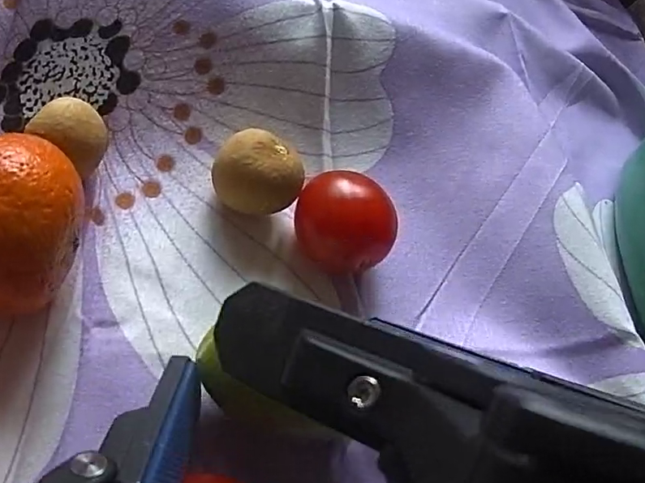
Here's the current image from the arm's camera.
### If tape were laid horizontally from the left edge of the picture, which would it reach using less tape, the yellow-green fruit at [241, 402] or the glossy red tomato-like fruit at [345, 219]?
the yellow-green fruit

### With y pointing up, when moving the mouse from the small yellow-brown round fruit at [259, 171] to the yellow-green fruit at [241, 402], is the vertical offset positive or negative?
negative

### If things can only be pushed leftward in the camera's view, which of the yellow-green fruit at [241, 402] or the glossy red tomato-like fruit at [345, 219] should be pushed to widen the gap between them?
the yellow-green fruit

### If a gradient fades the image to black at its bottom edge, which of the yellow-green fruit at [241, 402] or the small yellow-brown round fruit at [259, 171] would be dimmed more?
the yellow-green fruit

